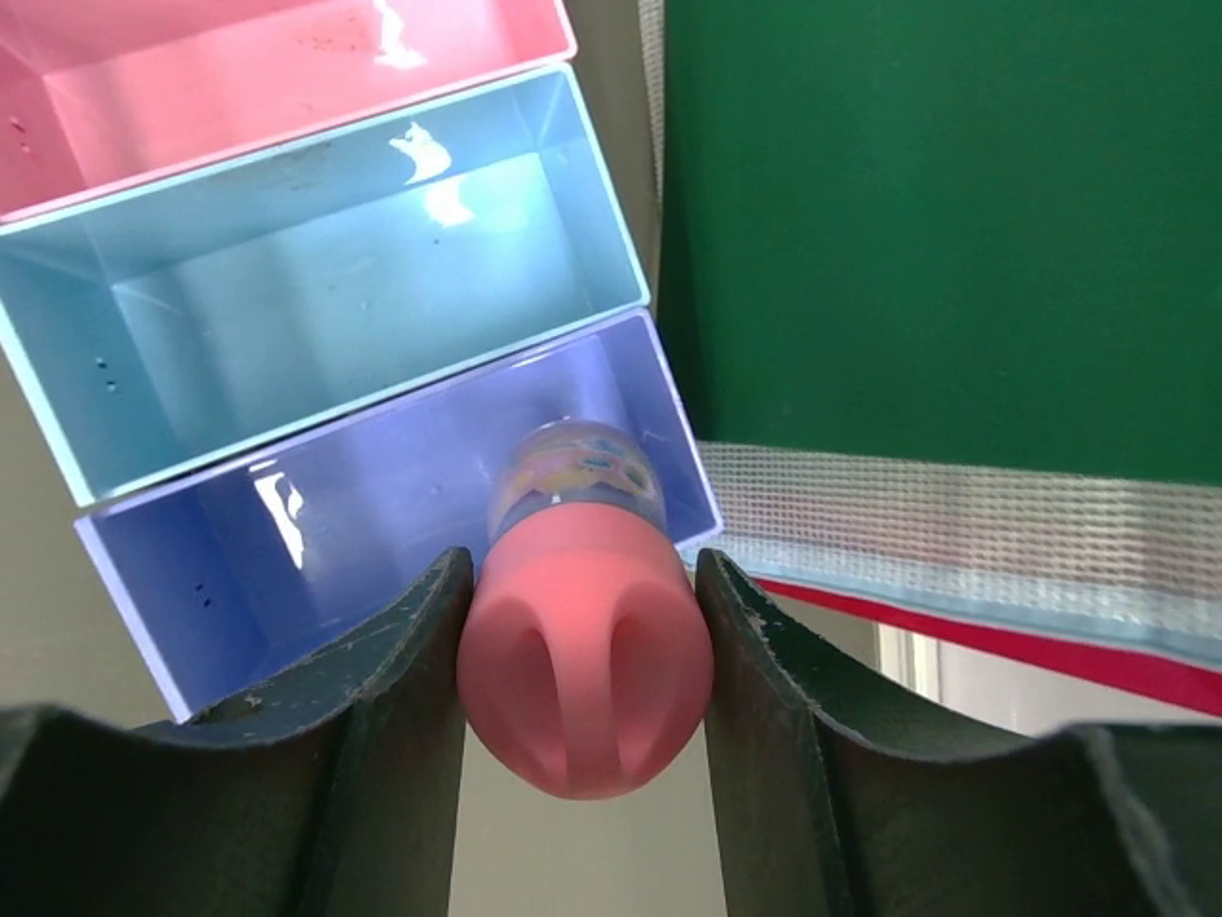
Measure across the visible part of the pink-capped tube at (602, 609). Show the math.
Real span ≈ 3.5 cm
Opposite edges: (472, 609), (697, 609)
Span in the image = 697 - 472 = 225 px
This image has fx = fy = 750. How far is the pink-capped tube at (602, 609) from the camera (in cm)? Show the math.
Depth = focal length * real span / span in the image = 750 * 3.5 / 225 = 11.7 cm
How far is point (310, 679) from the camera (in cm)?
8.4
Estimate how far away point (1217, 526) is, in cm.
15.7
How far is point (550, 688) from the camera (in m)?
0.113
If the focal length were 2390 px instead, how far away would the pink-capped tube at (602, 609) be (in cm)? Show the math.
Depth = focal length * real span / span in the image = 2390 * 3.5 / 225 = 37.2 cm
